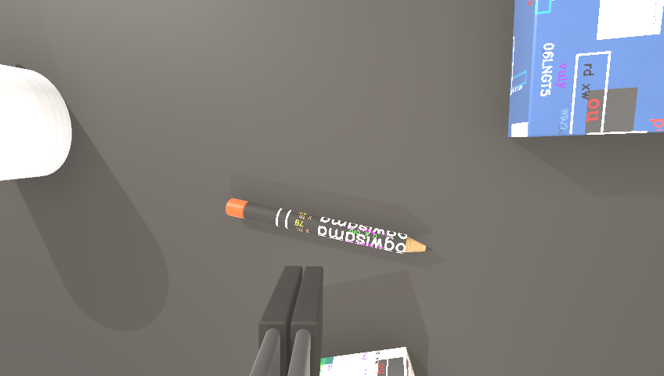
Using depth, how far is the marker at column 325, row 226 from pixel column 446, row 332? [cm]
11 cm
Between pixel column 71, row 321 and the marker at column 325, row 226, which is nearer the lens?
the marker at column 325, row 226
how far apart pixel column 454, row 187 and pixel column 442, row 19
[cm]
10 cm
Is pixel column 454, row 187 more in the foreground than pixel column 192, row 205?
yes
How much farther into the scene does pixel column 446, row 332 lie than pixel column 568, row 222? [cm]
3 cm
